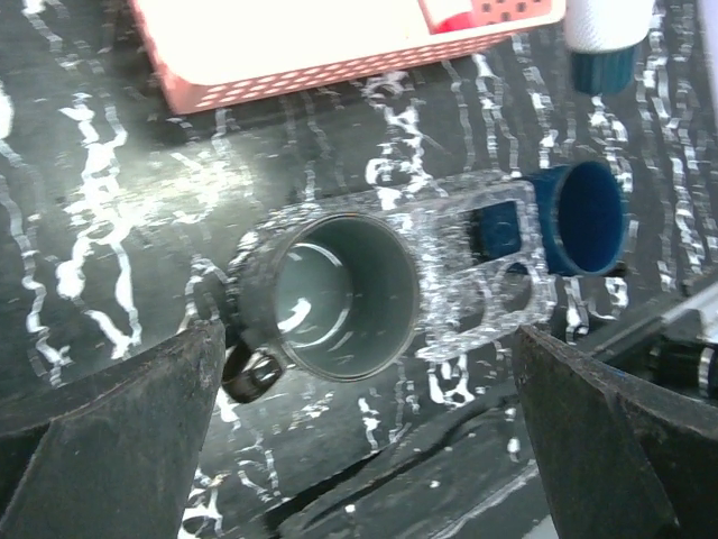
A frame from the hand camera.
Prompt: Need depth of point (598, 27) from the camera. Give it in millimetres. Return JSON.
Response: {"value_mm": 184}

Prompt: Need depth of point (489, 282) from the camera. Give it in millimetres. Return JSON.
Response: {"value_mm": 313}

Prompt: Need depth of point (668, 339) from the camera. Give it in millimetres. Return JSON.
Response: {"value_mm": 533}

